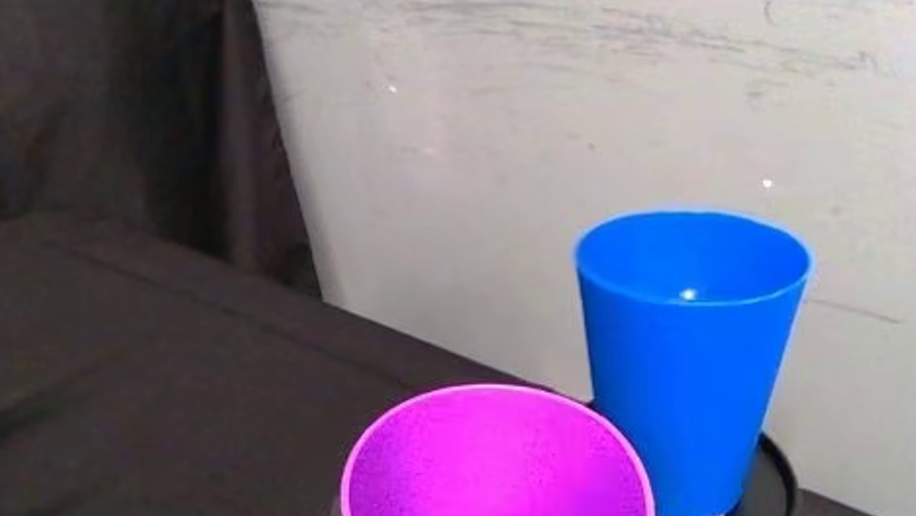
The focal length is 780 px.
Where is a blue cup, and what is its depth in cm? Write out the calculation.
Location: (669, 377)
Edge pixels: (587, 333), (771, 389)
Apparent span = √((771 − 587)² + (389 − 333)²) = 192 px
True span ≈ 5.1 cm
Depth = focal length × true span / apparent span = 780 × 5.1 / 192 = 20.7 cm
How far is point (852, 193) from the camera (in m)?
0.56
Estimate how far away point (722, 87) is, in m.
0.59
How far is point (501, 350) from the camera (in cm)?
89.1
